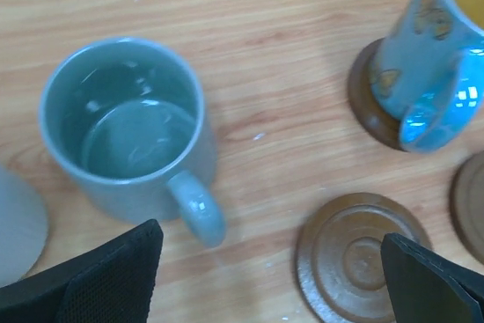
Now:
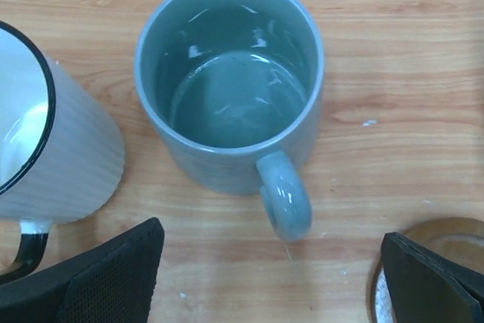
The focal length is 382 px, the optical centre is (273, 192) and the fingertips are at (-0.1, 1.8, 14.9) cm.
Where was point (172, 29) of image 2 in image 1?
[69, 91]
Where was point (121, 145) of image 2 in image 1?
[40, 205]
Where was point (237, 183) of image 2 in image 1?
[156, 210]
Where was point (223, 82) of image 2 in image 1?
[123, 129]
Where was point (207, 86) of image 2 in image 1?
[110, 135]
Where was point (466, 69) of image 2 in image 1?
[325, 77]
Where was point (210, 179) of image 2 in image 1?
[131, 210]
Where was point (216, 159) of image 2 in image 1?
[132, 189]
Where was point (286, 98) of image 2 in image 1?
[181, 129]
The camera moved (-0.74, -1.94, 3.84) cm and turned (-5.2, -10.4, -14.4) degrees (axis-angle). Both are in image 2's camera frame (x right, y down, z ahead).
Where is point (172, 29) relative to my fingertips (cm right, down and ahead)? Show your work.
In image 1: (69, 91)
Lens distortion: small
Without the rotation = (69, 91) rotated by (5.2, 10.4, 14.4) degrees = (179, 24)
Disparity in x = 179 - 172 = 7 px, too small to triangulate
Estimated depth ≈ 19.7 cm
Right of the camera = (x - centre x) · depth / focal length = (172 - 273) · 19.7 / 382 = -5.2 cm
Down from the camera = (y - centre y) · depth / focal length = (29 - 192) · 19.7 / 382 = -8.4 cm
From the fingertips = (right, down, depth) - fingertips = (-5.2, -8.4, 19.7) - (-0.1, 1.8, 14.9) = (-5.1, -10.2, 4.8) cm
Between the fingers? no
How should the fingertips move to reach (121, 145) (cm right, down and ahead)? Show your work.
In image 1: (40, 205)
Lens distortion: small
Without the rotation = (40, 205) rotated by (5.2, 10.4, 14.4) degrees = (132, 125)
Disparity in y = 125 - 145 = -20 px
Pixels from centre = 125 - 192 = -67 px
Depth = (focal length · move down - pixels from centre · move ahead) / disparity = (382 · (-1.94) - (-67) · 3.84) / (-20) = (-741.08 - (-257.28)) / (-20) = -483.8 / (-20) = 24.2 cm
Right of the camera = (x - centre x) · depth / focal length = (121 - 273) · 24.2 / 382 = -9.6 cm
Down from the camera = (y - centre y) · depth / focal length = (145 - 192) · 24.2 / 382 = -3.0 cm
From the fingertips = (right, down, depth) - fingertips = (-9.6, -3.0, 24.2) - (-0.1, 1.8, 14.9) = (-9.5, -4.8, 9.3) cm
Between the fingers? no
